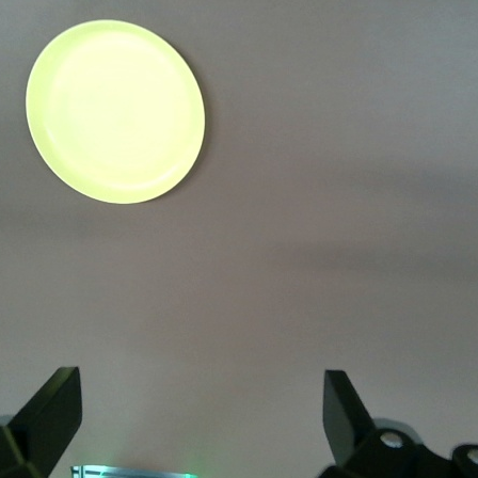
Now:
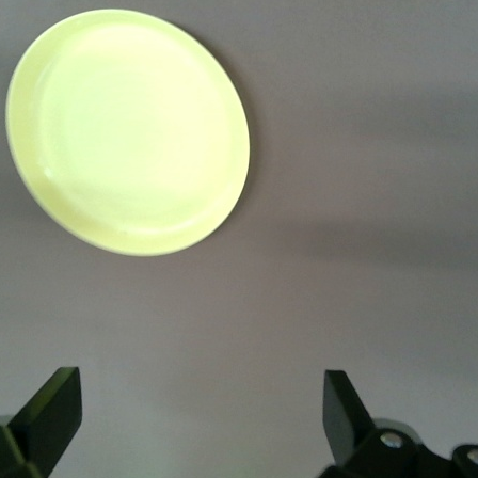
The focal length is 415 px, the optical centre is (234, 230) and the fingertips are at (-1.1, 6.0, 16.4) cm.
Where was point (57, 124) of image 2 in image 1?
[61, 101]
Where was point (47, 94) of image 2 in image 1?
[56, 80]
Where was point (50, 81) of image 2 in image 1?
[60, 71]
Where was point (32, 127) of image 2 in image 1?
[43, 103]
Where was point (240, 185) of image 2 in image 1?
[194, 156]
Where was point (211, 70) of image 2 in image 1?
[181, 70]
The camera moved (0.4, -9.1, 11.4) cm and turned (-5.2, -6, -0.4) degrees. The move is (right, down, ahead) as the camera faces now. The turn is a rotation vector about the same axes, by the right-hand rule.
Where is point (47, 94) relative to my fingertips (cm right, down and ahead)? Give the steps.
Same point in image 1: (56, 80)
Lens distortion: small
With the camera's turn undone = (56, 80) rotated by (5.2, 6, 0.4) degrees = (101, 42)
Parallax in x = 101 - 47 = 54 px
Pixels from centre = 101 - 234 = -133 px
Depth = (focal length · move right - pixels from centre · move ahead) / parallax = (415 · 0.4 - (-133) · 11.4) / 54 = (166 - (-1516.2)) / 54 = 1682.2 / 54 = 31.2 cm
Right of the camera ≈ -14.3 cm
Down from the camera ≈ -10.3 cm
From the fingertips = (right, down, depth) - fingertips = (-14.3, -10.3, 31.2) - (-1.1, 6.0, 16.4) = (-13.2, -16.3, 14.8) cm
Between the fingers? no
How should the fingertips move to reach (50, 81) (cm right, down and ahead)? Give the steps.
Same point in image 1: (60, 71)
Lens distortion: small
With the camera's turn undone = (60, 71) rotated by (5.2, 6, 0.4) degrees = (105, 32)
Parallax in x = 105 - 50 = 55 px
Pixels from centre = 105 - 234 = -129 px
Depth = (focal length · move right - pixels from centre · move ahead) / parallax = (415 · 0.4 - (-129) · 11.4) / 55 = (166 - (-1470.6)) / 55 = 1636.6 / 55 = 29.8 cm
Right of the camera = (x - centre x) · depth / focal length = (50 - 234) · 29.8 / 415 = -13.2 cm
Down from the camera = (y - centre y) · depth / focal length = (81 - 230) · 29.8 / 415 = -10.7 cm
From the fingertips = (right, down, depth) - fingertips = (-13.2, -10.7, 29.8) - (-1.1, 6.0, 16.4) = (-12.1, -16.7, 13.4) cm
Between the fingers? no
